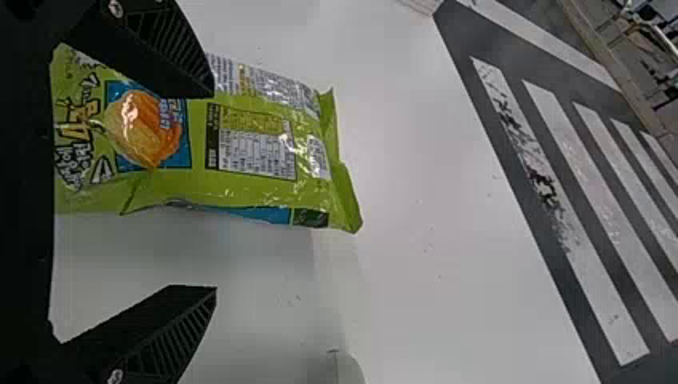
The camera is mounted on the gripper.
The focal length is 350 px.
Does the surface at column 550, row 42 sit beyond the 300 centimetres mark from the camera? Return a boolean. true
From the camera, how far is the surface at column 486, row 40? The range from the camera to the surface at column 486, row 40 is 320.5 centimetres.
What is the direct line distance between the surface at column 486, row 40 and the surface at column 501, row 280? Going straight from the surface at column 486, row 40 to the surface at column 501, row 280 covers 336.7 centimetres.
How far is the surface at column 550, row 42 located from the surface at column 491, row 234? The distance from the surface at column 550, row 42 to the surface at column 491, row 234 is 517.7 centimetres.
how far the surface at column 426, row 180 from the surface at column 621, row 160 The surface at column 426, row 180 and the surface at column 621, row 160 are 421.6 centimetres apart.
Is the surface at column 410, row 300 further away from the camera than the surface at column 491, row 234? Return a boolean. false
Estimate depth: the surface at column 621, row 160. Seen from the camera, the surface at column 621, row 160 lies at a depth of 358.5 centimetres.
